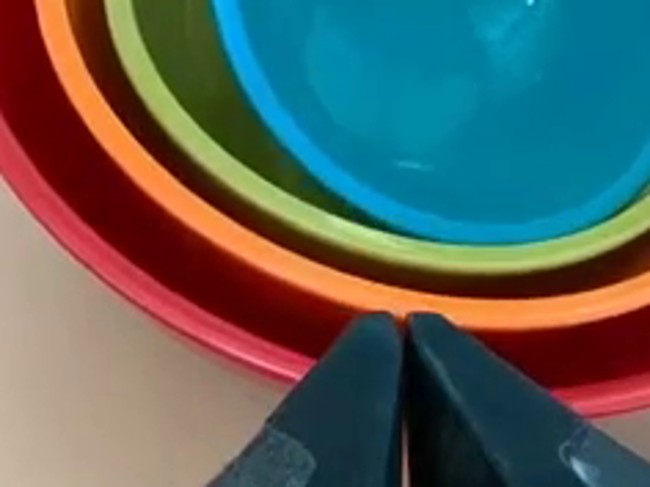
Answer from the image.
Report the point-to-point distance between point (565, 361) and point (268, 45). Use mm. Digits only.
133
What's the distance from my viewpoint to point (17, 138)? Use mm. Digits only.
195
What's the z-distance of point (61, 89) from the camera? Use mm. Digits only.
221
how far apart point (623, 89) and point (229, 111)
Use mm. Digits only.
119
